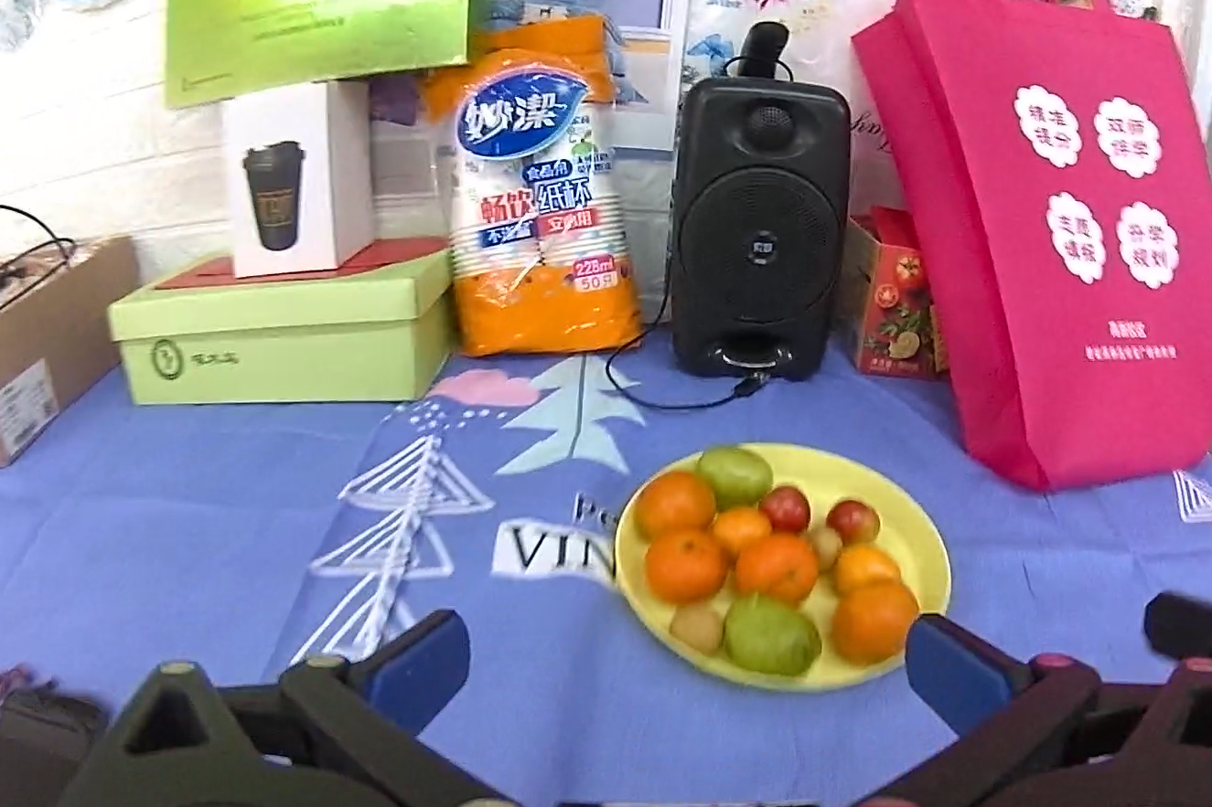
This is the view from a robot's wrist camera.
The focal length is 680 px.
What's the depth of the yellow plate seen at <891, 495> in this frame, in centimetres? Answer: approx. 39.9 centimetres
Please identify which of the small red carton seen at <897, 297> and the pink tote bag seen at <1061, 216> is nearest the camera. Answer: the pink tote bag
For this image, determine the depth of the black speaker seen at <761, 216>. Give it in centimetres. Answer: approx. 46.0 centimetres
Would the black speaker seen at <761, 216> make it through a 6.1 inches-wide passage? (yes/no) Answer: yes
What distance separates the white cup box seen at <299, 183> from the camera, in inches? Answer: approx. 16.4 inches
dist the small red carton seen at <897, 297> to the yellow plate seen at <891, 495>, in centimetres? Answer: approx. 19.0 centimetres
